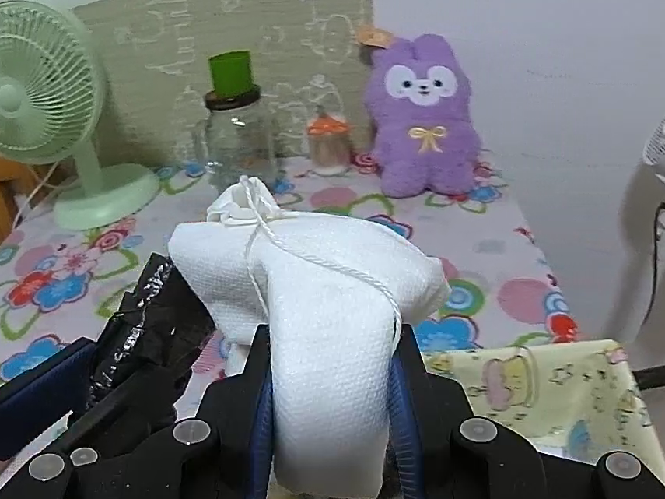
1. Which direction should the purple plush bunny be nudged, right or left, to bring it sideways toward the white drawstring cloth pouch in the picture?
left
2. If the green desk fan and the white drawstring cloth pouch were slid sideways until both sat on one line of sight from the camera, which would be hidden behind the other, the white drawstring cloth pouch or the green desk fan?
the green desk fan
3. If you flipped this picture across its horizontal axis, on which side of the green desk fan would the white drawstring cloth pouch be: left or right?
right
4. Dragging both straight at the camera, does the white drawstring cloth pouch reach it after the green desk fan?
no
